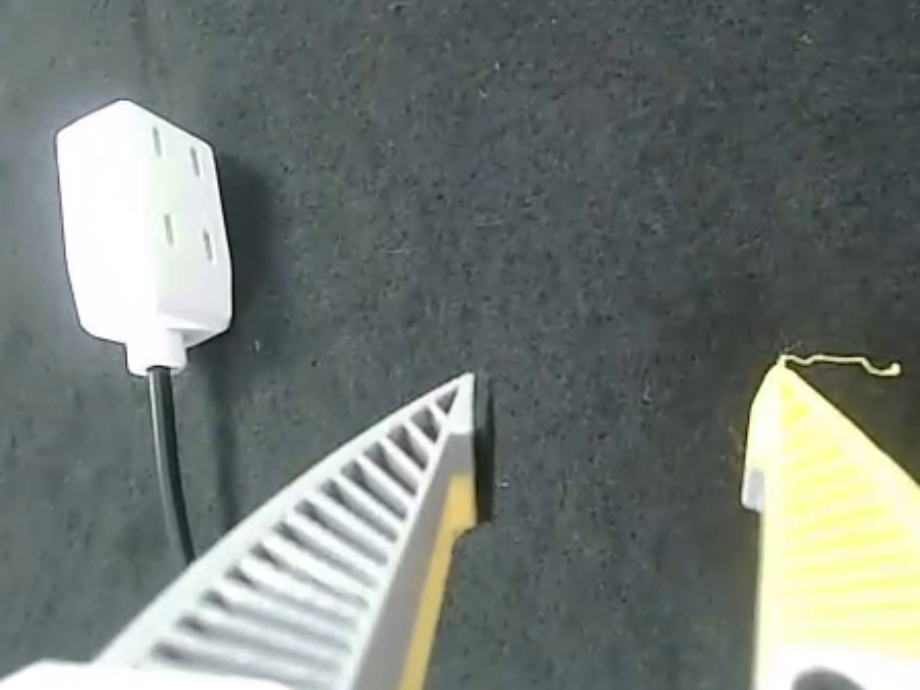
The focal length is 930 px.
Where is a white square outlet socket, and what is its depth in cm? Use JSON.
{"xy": [146, 228], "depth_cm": 19.4}
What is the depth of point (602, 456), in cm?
16.9
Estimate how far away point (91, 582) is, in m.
0.205
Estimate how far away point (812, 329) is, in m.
0.162
